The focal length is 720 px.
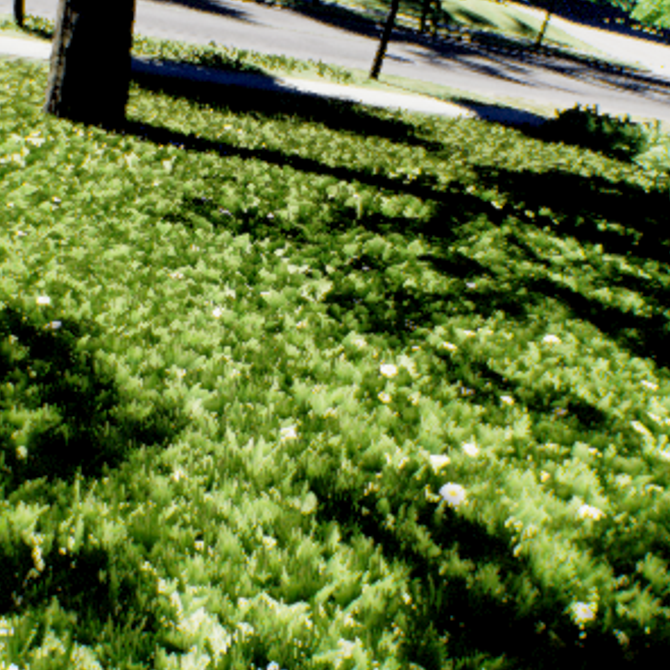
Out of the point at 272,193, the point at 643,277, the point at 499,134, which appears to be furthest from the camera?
the point at 499,134

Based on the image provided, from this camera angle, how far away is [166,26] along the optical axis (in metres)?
15.1

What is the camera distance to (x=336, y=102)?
1206 centimetres

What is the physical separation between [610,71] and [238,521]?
29.9 m

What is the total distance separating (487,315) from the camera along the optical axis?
3958mm

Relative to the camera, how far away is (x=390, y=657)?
6.09ft

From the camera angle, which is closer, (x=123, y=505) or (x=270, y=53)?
(x=123, y=505)

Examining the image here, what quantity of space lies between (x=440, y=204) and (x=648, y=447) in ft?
11.0

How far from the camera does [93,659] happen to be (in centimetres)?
168

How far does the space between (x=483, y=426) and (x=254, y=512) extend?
1.10 meters

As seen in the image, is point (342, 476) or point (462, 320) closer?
point (342, 476)

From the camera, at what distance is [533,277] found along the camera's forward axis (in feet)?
15.2

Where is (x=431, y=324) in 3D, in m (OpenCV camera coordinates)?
(0.46, -0.07, 3.75)

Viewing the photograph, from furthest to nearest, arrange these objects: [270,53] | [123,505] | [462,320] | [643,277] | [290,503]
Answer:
[270,53]
[643,277]
[462,320]
[290,503]
[123,505]

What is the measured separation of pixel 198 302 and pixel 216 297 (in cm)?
13

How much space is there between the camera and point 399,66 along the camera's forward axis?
17.4 m

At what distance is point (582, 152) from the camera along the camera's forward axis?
1224cm

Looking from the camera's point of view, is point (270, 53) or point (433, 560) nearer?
point (433, 560)

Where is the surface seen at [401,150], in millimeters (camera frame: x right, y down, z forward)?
(795, -2319, 8945)

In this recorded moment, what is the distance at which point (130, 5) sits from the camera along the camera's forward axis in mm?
6503

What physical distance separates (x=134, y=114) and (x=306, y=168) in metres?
2.55

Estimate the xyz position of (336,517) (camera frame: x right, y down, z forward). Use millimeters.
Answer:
(-12, 522, 2236)

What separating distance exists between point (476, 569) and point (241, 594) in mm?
744
